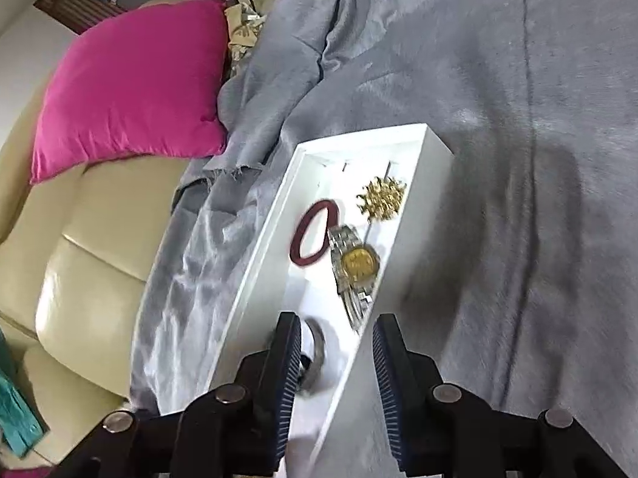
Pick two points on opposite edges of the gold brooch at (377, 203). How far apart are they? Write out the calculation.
Real size ≈ 3.1 cm
Opposite edges: (373, 218), (385, 178)
Size in pixels = √((385 − 373)² + (218 − 178)²) = 42 px
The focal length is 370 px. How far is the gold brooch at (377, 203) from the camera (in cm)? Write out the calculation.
Depth = focal length × real size / size in pixels = 370 × 3.1 / 42 = 27.3 cm
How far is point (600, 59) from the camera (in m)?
0.188
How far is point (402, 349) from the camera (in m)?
0.099
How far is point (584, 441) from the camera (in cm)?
5.7
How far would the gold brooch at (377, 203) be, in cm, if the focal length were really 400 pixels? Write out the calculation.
Depth = focal length × real size / size in pixels = 400 × 3.1 / 42 = 29.5 cm
